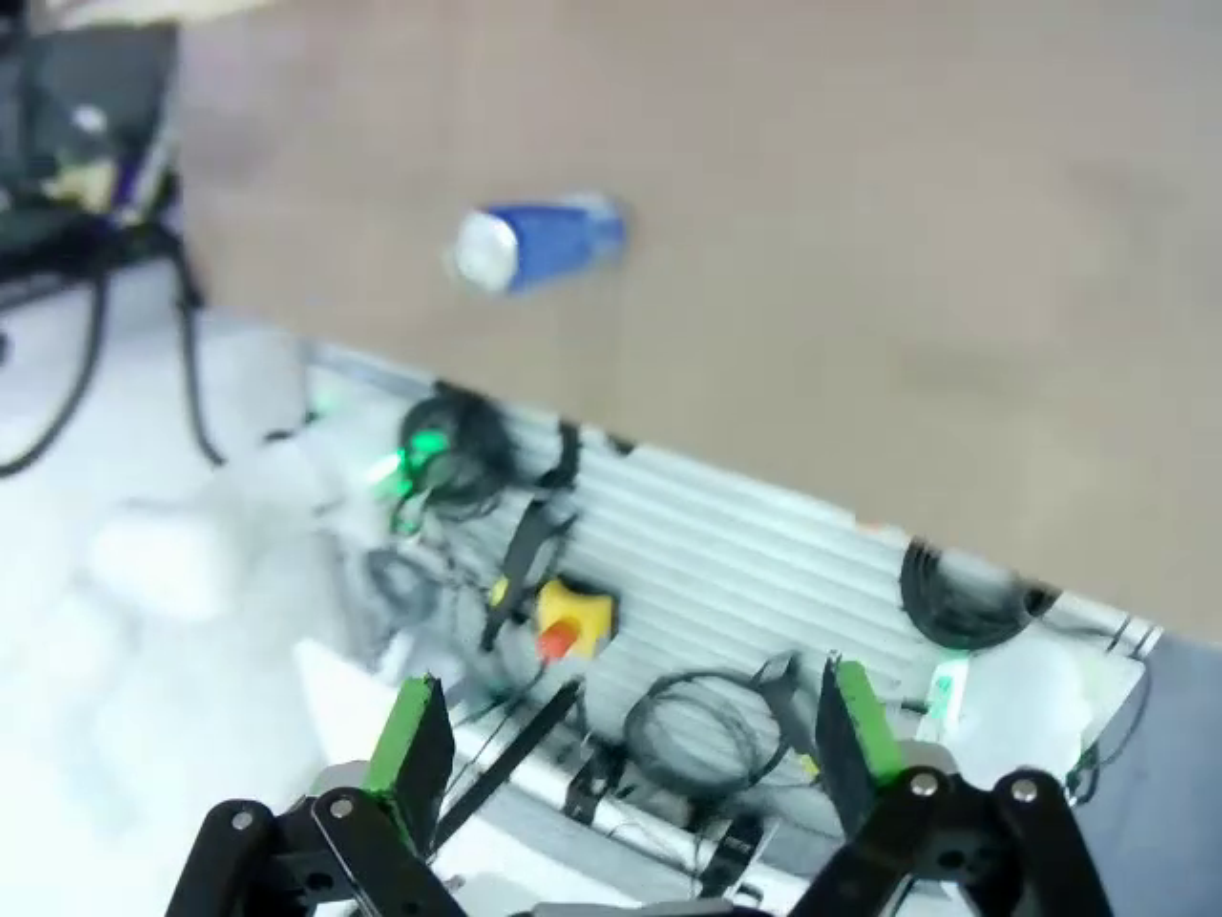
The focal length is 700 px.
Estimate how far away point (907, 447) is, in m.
0.433
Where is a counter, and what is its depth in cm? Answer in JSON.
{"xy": [860, 249], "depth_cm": 39.6}
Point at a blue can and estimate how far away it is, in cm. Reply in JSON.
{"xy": [533, 243], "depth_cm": 36.4}
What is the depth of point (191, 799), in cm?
152.2
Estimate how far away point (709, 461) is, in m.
0.506
